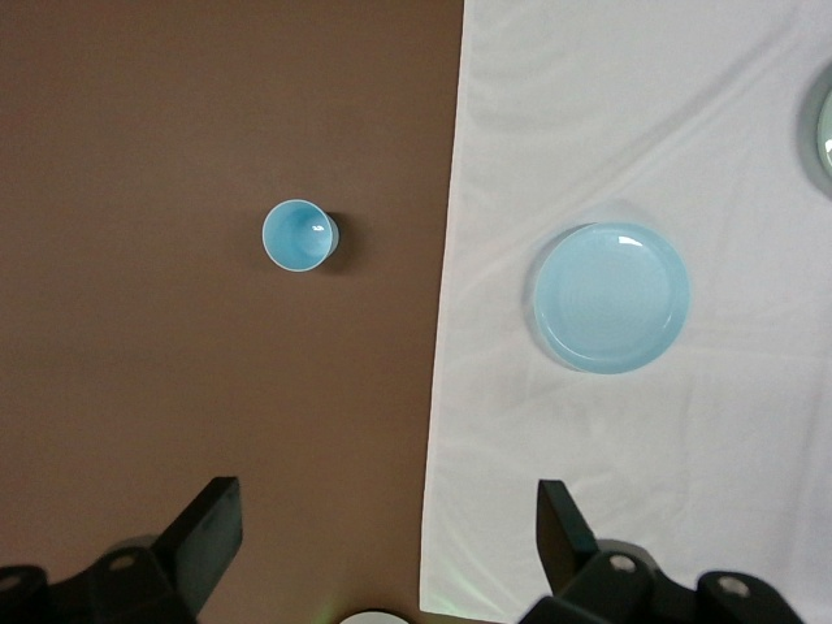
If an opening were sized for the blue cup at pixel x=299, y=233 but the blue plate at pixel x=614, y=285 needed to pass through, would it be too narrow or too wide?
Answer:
too narrow
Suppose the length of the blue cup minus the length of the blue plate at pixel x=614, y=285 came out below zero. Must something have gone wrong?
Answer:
no
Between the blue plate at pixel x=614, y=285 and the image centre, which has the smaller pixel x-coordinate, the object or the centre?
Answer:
the centre
